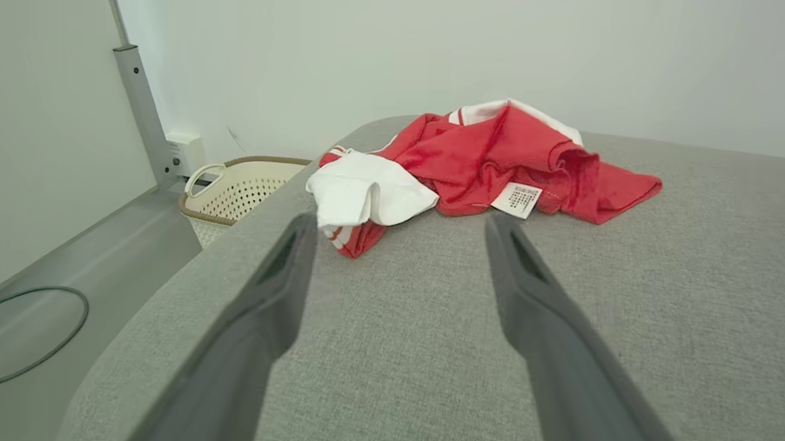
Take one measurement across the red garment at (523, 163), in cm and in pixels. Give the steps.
Real size ≈ 21.1 cm
Edge pixels: (378, 155), (623, 169)
Size in pixels = √((623 − 378)² + (169 − 155)²) = 245 px
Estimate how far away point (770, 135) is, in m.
0.568
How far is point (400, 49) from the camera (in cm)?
69.9
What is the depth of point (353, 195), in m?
0.263
